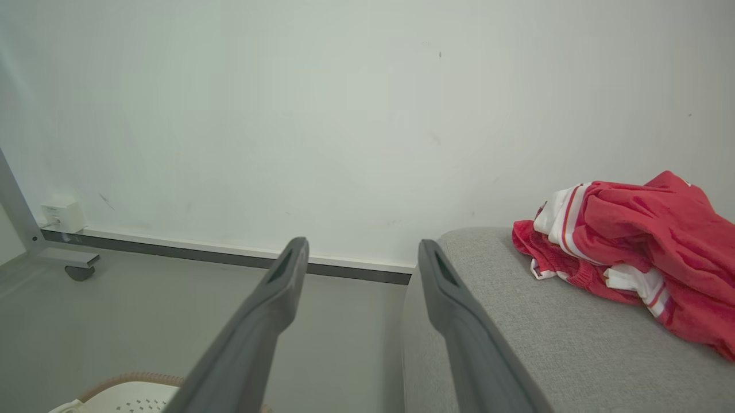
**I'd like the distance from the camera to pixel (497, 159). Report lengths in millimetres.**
644 mm

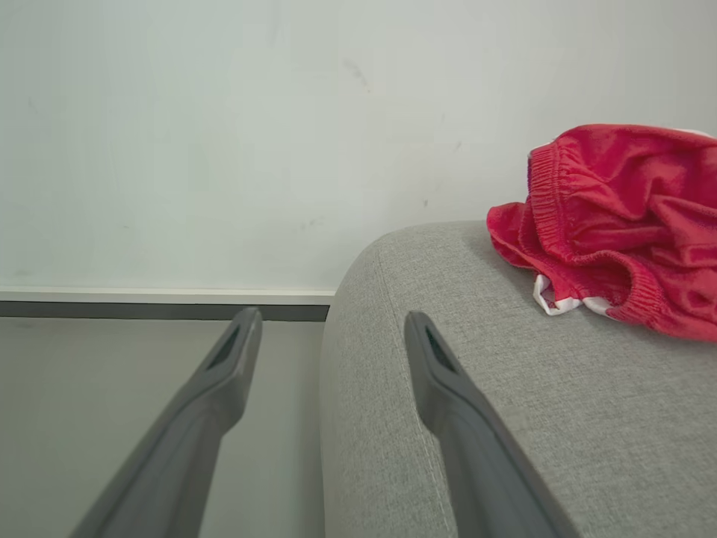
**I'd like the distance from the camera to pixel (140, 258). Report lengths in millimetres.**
600 mm

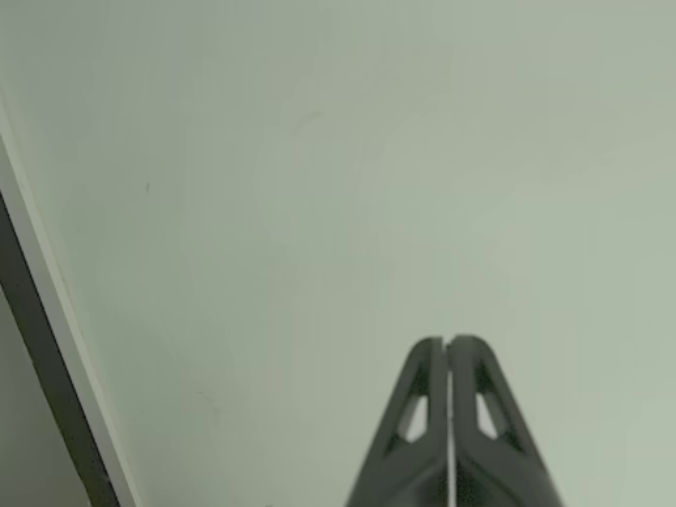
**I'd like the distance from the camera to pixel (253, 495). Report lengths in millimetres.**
891 mm

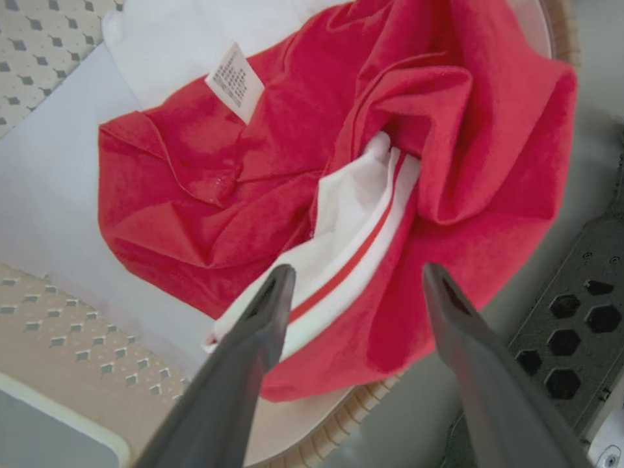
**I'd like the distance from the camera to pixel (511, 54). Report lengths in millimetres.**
111 mm

